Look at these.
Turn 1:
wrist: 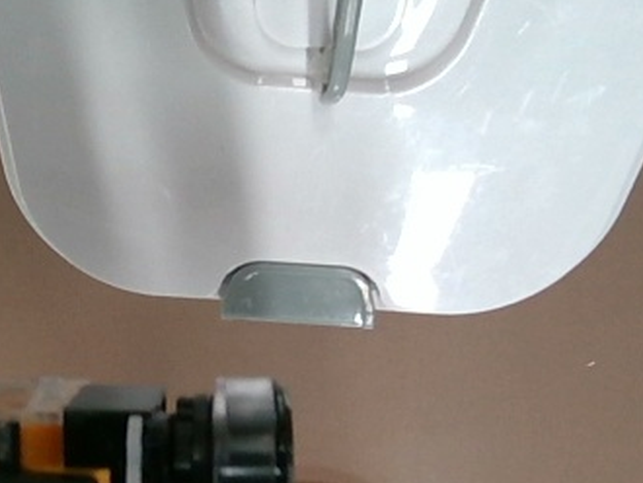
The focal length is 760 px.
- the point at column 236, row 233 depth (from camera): 0.30 m.
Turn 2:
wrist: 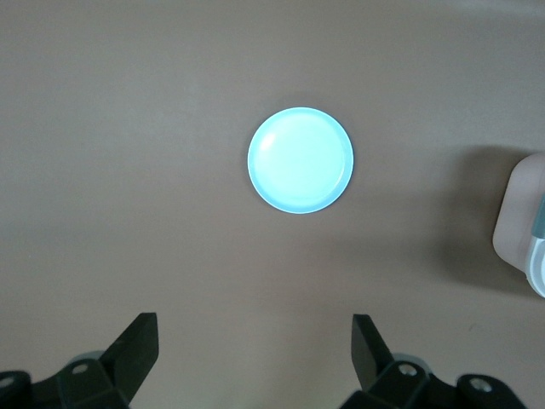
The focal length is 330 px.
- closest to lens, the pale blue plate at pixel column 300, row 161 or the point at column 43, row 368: The pale blue plate at pixel column 300, row 161.
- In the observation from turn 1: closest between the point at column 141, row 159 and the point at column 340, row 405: The point at column 141, row 159.
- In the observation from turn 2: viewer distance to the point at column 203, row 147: 0.61 m.
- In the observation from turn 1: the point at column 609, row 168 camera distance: 0.29 m.
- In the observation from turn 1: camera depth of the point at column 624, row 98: 0.27 m.
